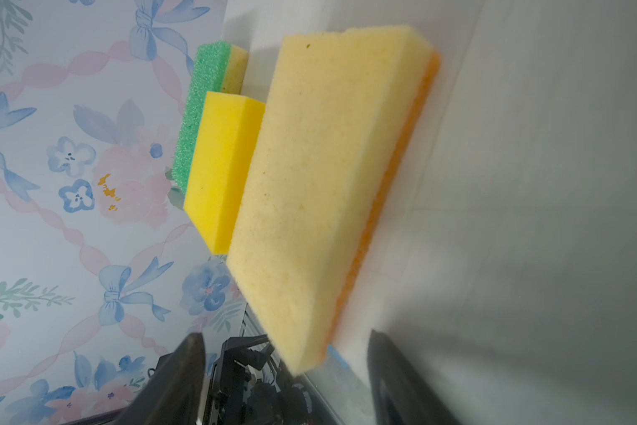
Q1. Rebuilding this photo as paper cutout layers, should the green scourer at (219,68) be placed behind the orange underside at (434,64)?
A1. yes

Q2. After a quarter turn clockwise, is the orange underside at (434,64) below or above the green scourer at (219,68)?
A2. below

Q3. In the camera image, which way should you move to go from the orange underside at (434,64) toward the green scourer at (219,68), left or right?
A3. left

Q4. Would the green scourer at (219,68) need a longer hook than the orange underside at (434,64) to pull it in to the camera?
A4. yes

